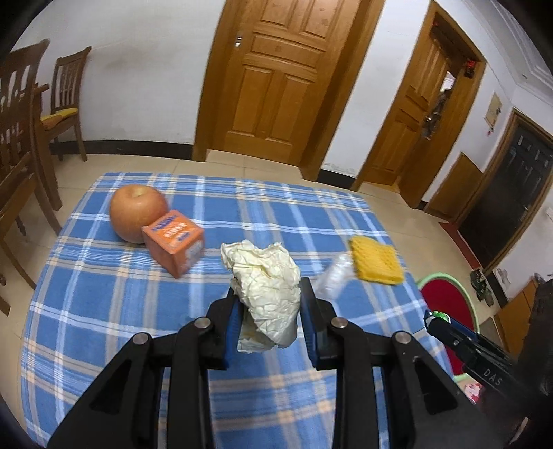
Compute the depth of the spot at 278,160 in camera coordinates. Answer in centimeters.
About 176 cm

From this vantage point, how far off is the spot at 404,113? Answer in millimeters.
About 1531 mm

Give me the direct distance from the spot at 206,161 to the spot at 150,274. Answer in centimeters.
About 145 cm

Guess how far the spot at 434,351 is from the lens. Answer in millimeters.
About 202 mm

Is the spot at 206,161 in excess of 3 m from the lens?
No

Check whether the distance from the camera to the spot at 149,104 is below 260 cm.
Yes

